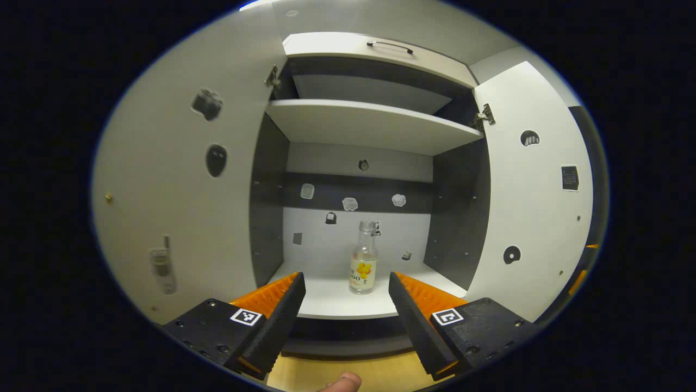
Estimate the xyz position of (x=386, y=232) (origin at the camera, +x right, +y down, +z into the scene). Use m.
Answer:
(0.125, 0.120, 0.522)

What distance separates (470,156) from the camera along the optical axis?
1.150 feet

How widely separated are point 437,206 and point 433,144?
0.223 m

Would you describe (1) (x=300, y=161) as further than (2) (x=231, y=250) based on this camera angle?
Yes

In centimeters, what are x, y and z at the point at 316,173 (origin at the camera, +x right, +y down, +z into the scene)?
(-9.0, -8.5, 50.1)

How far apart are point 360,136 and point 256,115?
279mm

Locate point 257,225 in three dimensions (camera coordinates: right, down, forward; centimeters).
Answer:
(-17.3, 5.9, 30.2)

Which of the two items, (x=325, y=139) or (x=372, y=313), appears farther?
(x=325, y=139)

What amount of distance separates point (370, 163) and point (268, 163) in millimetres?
302

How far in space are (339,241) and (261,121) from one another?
0.415 metres

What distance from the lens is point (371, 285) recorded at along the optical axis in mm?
349

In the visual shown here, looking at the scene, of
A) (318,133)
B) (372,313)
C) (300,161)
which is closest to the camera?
(372,313)

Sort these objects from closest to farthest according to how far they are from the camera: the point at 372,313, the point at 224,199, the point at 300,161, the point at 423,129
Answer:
the point at 224,199 → the point at 372,313 → the point at 423,129 → the point at 300,161

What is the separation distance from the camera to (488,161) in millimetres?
282

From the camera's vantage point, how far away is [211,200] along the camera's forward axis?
151 mm

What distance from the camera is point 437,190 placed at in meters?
0.506

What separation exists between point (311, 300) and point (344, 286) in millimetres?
104

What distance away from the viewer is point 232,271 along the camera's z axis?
0.185 m

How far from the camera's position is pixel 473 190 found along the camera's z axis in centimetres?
33.7

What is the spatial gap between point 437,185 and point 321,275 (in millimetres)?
475

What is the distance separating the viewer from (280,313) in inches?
3.17

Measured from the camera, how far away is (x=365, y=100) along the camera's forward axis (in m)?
0.472

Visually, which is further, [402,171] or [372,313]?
[402,171]
